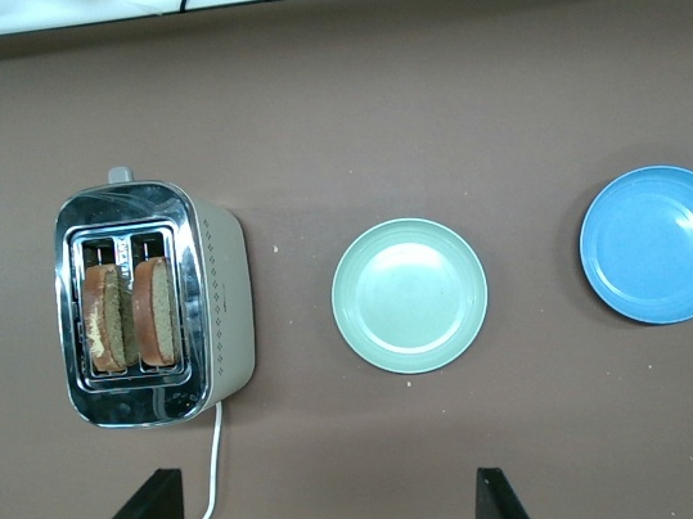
Which of the blue plate seen at column 660, row 230 or the slice seen at column 151, row 279 would leave more free room in a box after being packed?
1. the blue plate
2. the slice
-> 2
Photographed from the same distance, which would take up fewer pixels in the image, the slice seen at column 151, row 279 or the blue plate seen at column 660, row 230?
1. the slice
2. the blue plate
-> 1
